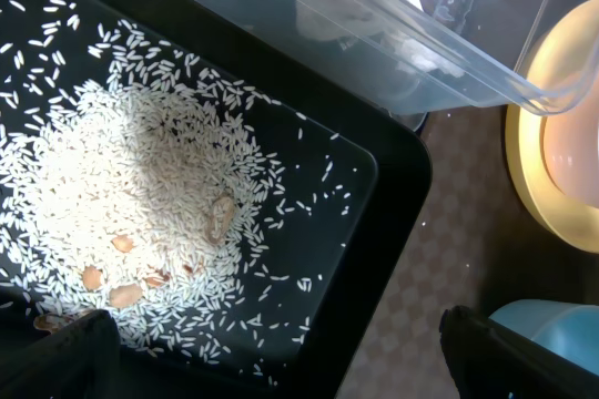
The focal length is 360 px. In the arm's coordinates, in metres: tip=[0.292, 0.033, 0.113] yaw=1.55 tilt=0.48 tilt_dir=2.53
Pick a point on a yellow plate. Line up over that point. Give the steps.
Yellow plate: pixel (590, 227)
Spot straight below the gripper: (217, 245)
Error right in the image ~ 0.285 m
Error up in the image ~ 0.004 m
Image right, in the arm's axes = (cos(yaw), sin(yaw)) = (cos(1.55), sin(1.55)) = (0.021, 1.000)
Image up, in the arm's axes = (-sin(yaw), cos(yaw)) = (-1.000, 0.021)
Move = error right * image right + error up * image up = 0.285 * (0.021, 1.000) + 0.004 * (-1.000, 0.021) = (0.002, 0.285) m
Target = tip + move = (0.292, 0.033) + (0.002, 0.285) = (0.294, 0.318) m
Length of the move = sqrt(0.002**2 + 0.285**2) = 0.285 m
Lined up before moving (within 0.02 m)? 0.285 >= 0.02, so no
